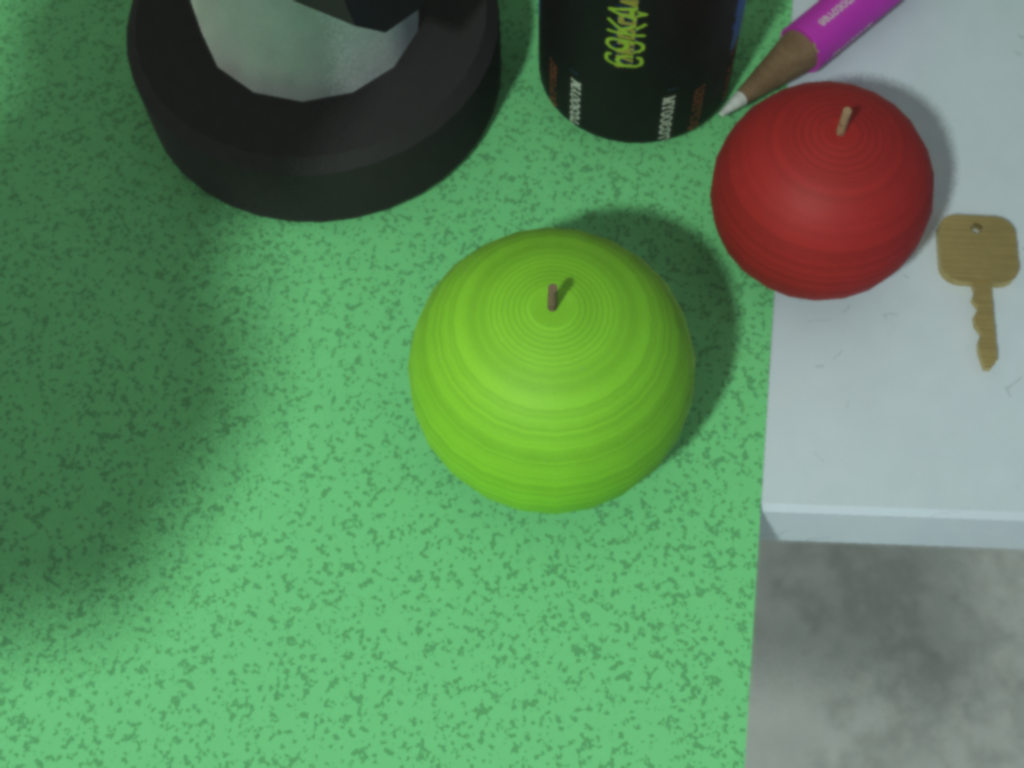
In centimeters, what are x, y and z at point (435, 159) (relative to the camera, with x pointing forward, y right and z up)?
(44.2, -2.5, 7.3)

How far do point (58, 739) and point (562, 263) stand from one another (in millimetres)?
193

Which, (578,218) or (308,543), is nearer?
(308,543)

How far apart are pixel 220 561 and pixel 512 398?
0.369ft

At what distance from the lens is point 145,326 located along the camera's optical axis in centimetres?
43.7

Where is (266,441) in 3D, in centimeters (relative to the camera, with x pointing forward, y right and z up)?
(41.9, -7.5, -1.8)

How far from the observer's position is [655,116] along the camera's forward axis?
1.456 ft

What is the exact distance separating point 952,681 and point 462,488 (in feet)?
3.019

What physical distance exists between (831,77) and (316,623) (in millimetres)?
256

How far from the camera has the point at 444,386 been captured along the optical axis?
35.9 centimetres

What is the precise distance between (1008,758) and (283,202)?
970mm

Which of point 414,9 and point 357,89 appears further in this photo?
point 357,89

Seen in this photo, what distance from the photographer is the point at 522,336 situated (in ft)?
1.150

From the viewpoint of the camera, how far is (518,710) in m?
0.382

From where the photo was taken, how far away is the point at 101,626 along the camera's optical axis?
39.5 cm

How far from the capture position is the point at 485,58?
1.443 ft

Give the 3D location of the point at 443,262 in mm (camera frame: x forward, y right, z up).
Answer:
(445, -22, 40)

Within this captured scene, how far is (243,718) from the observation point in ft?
1.257

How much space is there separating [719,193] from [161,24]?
190 millimetres

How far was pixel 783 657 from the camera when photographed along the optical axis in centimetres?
121.8

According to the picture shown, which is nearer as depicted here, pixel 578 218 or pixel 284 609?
pixel 284 609
